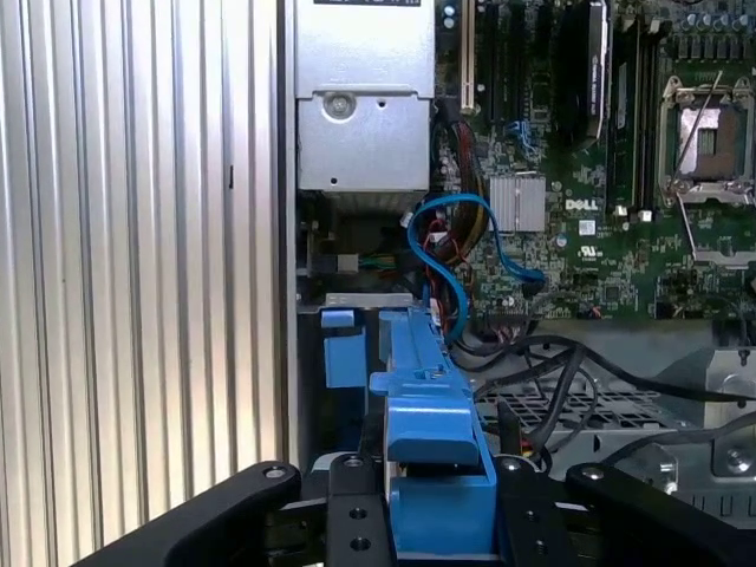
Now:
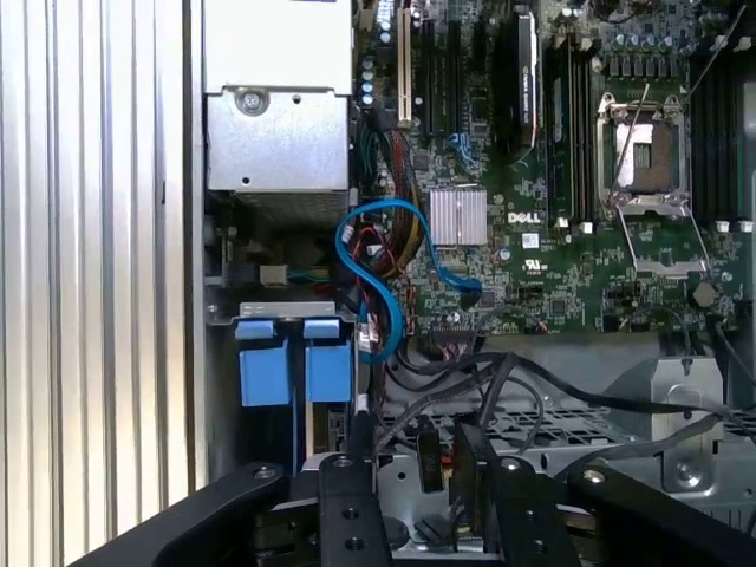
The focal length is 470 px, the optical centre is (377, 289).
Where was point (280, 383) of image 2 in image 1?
[360, 367]
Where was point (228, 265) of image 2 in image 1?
[312, 257]
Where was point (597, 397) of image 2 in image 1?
[650, 383]
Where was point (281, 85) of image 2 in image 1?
[367, 89]
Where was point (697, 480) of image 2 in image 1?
[747, 465]
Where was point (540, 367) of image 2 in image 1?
[592, 352]
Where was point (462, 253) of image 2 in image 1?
[519, 239]
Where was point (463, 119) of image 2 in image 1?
[524, 106]
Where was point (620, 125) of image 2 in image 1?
[686, 110]
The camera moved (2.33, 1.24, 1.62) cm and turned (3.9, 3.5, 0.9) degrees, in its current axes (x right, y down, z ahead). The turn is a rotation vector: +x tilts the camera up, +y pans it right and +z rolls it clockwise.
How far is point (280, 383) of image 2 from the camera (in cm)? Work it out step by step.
Match in image 1: (360, 367)
Lens distortion: small
With the camera's turn undone = (360, 367) rotated by (-3.9, -3.5, -0.9) degrees = (332, 401)
Shift in x = 332 - 280 = 52 px
Pixels from centre = 332 - 377 = -45 px
Depth = (focal length * move right - pixels from centre * move ahead) / shift = (470 * 2.33 - (-45) * 1.62) / 52 = (1095.1 - (-72.9)) / 52 = 1168 / 52 = 22.5 cm
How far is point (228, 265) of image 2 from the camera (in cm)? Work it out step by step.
Match in image 1: (312, 257)
Lens distortion: small
With the camera's turn undone = (312, 257) rotated by (-3.9, -3.5, -0.9) degrees = (282, 290)
Shift in x = 282 - 228 = 54 px
Pixels from centre = 282 - 377 = -95 px
Depth = (focal length * move right - pixels from centre * move ahead) / shift = (470 * 2.33 - (-95) * 1.62) / 54 = (1095.1 - (-153.9)) / 54 = 1249 / 54 = 23.1 cm
